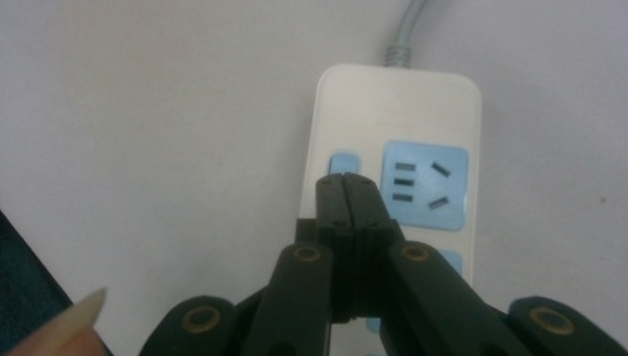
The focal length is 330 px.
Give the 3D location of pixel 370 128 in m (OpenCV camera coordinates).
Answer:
(0.024, -0.021, 0.140)

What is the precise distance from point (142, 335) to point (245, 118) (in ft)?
0.39

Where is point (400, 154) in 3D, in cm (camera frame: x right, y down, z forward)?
(3.6, -1.0, 13.7)

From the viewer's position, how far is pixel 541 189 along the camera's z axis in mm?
160

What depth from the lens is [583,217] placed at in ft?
0.52

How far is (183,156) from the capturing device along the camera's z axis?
17.2cm

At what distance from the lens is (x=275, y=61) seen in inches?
7.01

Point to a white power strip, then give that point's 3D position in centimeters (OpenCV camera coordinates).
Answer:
(399,148), at (3.6, -1.2, 13.7)

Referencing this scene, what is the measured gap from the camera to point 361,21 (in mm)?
179

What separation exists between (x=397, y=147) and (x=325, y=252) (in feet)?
0.26

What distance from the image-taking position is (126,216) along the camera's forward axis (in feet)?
0.55

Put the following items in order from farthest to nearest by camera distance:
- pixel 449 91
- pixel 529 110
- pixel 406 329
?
pixel 529 110 > pixel 449 91 > pixel 406 329

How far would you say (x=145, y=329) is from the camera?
15.9 cm

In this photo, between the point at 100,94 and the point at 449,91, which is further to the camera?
the point at 100,94

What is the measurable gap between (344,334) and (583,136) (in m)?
0.15

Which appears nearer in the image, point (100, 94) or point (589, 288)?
point (589, 288)

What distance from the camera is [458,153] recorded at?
13.5 cm

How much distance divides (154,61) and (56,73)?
5.7cm
